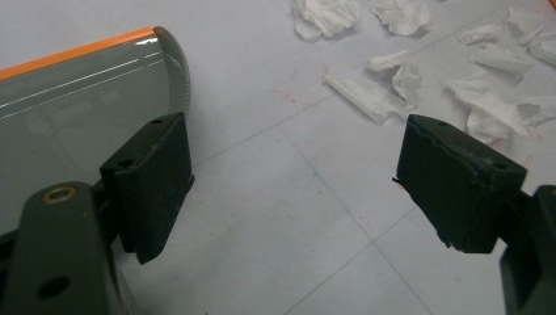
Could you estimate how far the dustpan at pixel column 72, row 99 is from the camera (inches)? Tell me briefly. Its depth is about 7.1 inches.
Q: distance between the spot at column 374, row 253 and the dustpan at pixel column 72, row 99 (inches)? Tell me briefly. The distance is about 8.1 inches.
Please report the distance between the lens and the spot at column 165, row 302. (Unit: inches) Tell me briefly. 5.2 inches.
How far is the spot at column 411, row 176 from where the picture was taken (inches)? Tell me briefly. Roughly 3.8 inches.
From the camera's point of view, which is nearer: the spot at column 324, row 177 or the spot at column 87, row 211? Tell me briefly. The nearer one is the spot at column 87, row 211.
